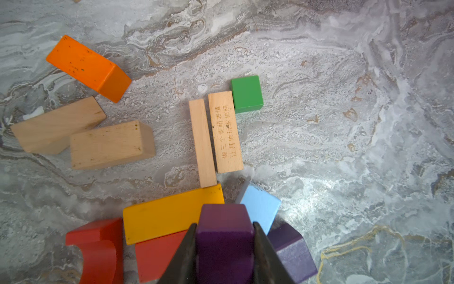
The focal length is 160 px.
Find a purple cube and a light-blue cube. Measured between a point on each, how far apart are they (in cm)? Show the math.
Purple cube: at (226, 233), depth ≈ 7.9 cm
Light-blue cube: at (262, 203), depth ≈ 13.1 cm
Offset across the image ≈ 3.1 cm
Depth offset = 13.1 − 7.9 = 5.2 cm
Straight-line distance = √(offset across the image² + depth offset²) = √(3.1² + 5.2²) = 6.1 cm
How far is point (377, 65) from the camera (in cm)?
18.6
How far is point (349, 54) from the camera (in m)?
0.19
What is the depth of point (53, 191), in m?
0.16
